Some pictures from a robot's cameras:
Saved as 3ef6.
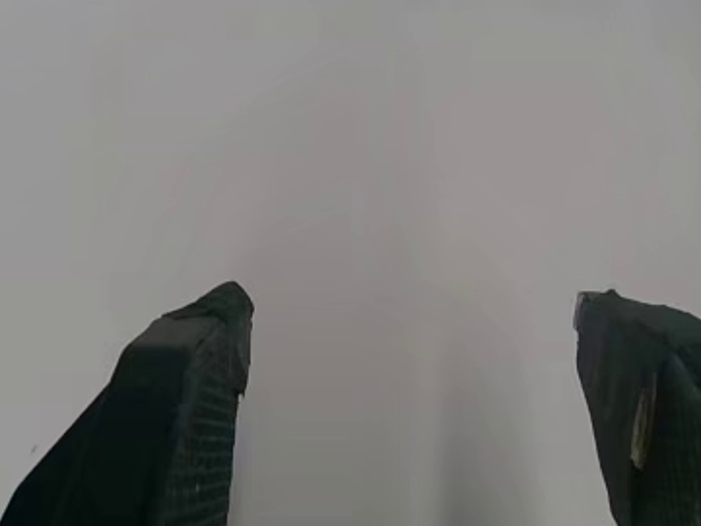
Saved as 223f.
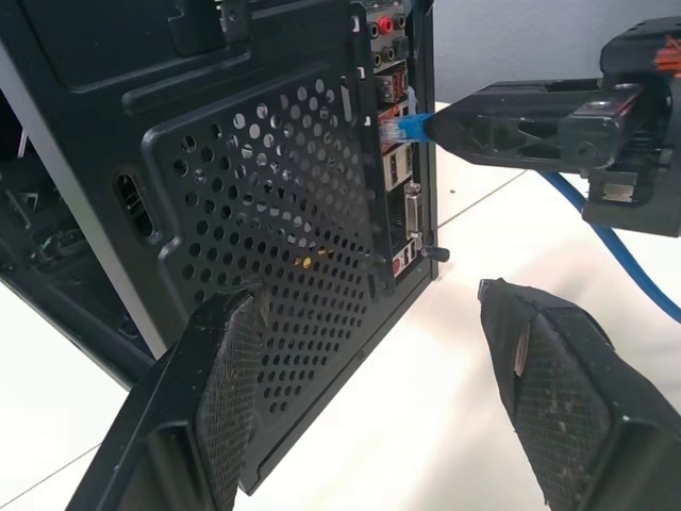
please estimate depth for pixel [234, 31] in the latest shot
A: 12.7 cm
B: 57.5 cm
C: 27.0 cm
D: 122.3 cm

A: 12.7 cm

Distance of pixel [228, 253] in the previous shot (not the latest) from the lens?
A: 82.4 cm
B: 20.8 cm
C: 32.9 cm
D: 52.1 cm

B: 20.8 cm

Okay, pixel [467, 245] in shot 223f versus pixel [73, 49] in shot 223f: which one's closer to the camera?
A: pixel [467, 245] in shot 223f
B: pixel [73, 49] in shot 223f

B: pixel [73, 49] in shot 223f

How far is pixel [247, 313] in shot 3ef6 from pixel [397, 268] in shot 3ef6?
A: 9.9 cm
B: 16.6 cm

A: 9.9 cm

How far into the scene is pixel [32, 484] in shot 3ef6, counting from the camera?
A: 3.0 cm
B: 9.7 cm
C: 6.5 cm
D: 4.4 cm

C: 6.5 cm

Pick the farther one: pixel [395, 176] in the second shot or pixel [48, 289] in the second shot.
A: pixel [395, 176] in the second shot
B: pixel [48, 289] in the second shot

B: pixel [48, 289] in the second shot

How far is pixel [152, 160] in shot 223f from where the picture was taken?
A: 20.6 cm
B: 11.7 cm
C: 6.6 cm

B: 11.7 cm

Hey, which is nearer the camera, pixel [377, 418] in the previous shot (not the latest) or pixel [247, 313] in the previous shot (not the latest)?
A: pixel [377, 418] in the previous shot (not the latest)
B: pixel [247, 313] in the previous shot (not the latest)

B: pixel [247, 313] in the previous shot (not the latest)

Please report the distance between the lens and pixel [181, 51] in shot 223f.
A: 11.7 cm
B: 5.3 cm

A: 11.7 cm

